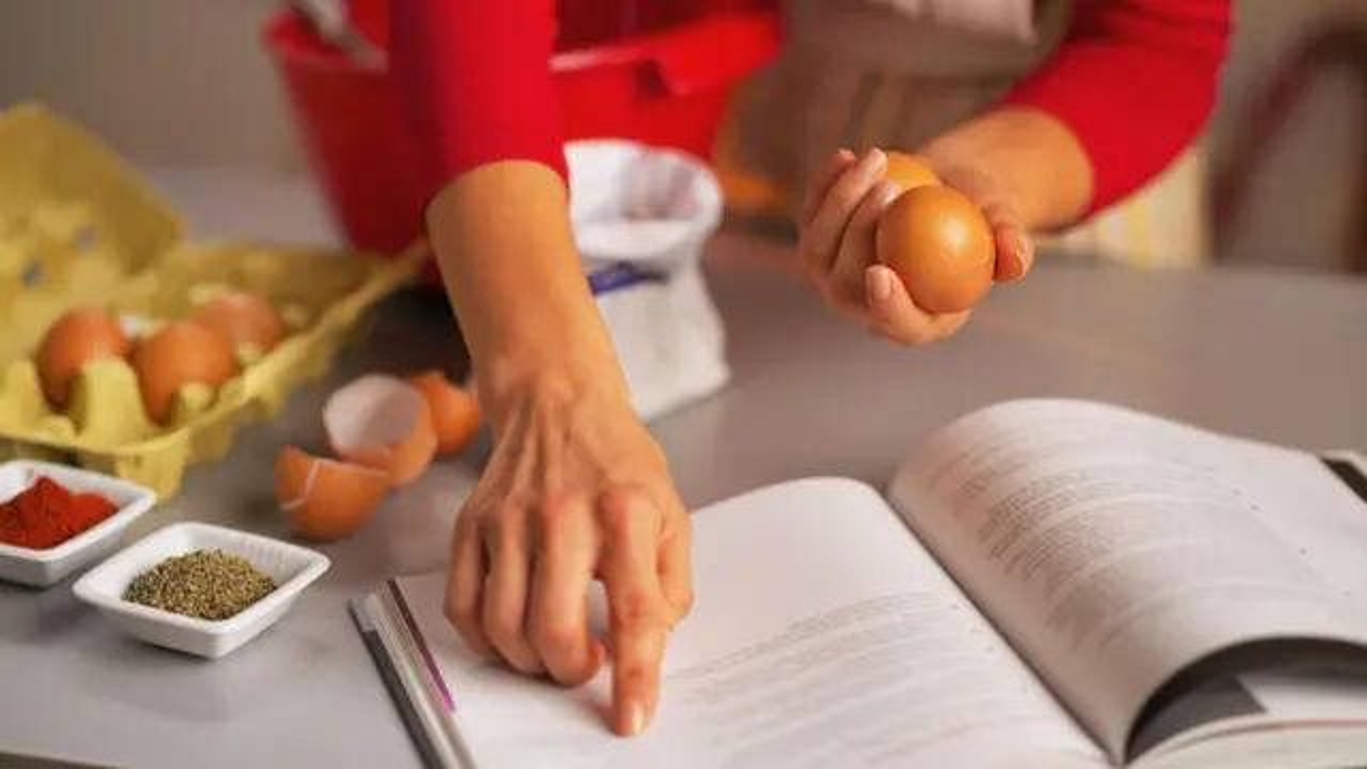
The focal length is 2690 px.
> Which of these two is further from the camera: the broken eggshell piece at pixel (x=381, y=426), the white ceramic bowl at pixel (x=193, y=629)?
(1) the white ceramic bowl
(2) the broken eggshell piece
(2) the broken eggshell piece
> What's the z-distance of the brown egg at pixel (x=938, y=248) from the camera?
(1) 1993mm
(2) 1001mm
(2) 1001mm
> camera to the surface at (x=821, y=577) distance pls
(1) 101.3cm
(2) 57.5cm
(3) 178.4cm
(1) 101.3cm
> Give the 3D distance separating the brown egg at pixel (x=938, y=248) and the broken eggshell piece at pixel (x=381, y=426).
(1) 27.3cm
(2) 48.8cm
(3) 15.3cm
(1) 27.3cm
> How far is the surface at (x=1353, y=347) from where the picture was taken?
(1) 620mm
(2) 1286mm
(2) 1286mm
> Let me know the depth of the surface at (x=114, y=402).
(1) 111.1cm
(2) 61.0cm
(1) 111.1cm
